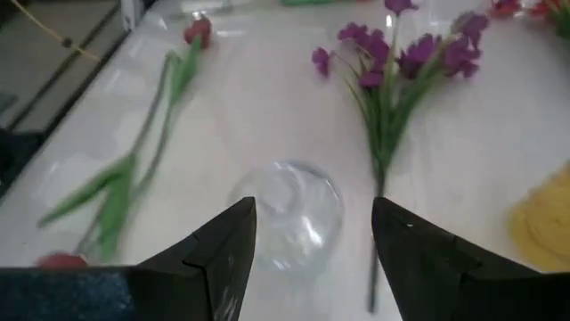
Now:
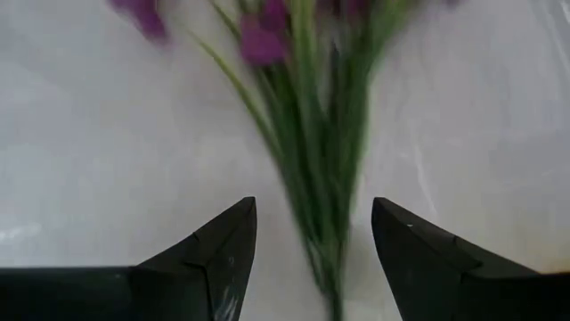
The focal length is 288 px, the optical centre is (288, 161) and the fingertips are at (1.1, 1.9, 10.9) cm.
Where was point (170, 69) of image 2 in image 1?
[324, 95]
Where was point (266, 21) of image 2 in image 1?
[373, 71]
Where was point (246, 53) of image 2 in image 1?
[361, 83]
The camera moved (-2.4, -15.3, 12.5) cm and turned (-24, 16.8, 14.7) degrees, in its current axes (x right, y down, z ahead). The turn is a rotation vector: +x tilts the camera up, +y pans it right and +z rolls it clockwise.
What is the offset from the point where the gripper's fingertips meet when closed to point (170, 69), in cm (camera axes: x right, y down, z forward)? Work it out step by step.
Match in image 1: (324, 95)
Lens distortion: small
With the camera's turn undone = (324, 95) rotated by (24, -16.8, -14.7) degrees = (196, -54)
Parallax in y = -54 − 69 = -123 px
Pixels from centre = -54 − 161 = -215 px
Depth = (focal length × move down − pixels from centre × move ahead) / parallax = (288 × (-15.3) − (-215) × 12.5) / (-123) = (-4406.4 − (-2687.5)) / (-123) = -1718.9 / (-123) = 14.0 cm
Right of the camera = (x − centre x) × depth / focal length = (170 − 288) × 14.0 / 288 = -5.7 cm
Down from the camera = (y − centre y) × depth / focal length = (69 − 161) × 14.0 / 288 = -4.5 cm
From the fingertips = (right, down, depth) − fingertips = (-5.7, -4.5, 14.0) − (1.1, 1.9, 10.9) = (-6.8, -6.4, 3.1) cm
Is that point where the fingertips would close? no
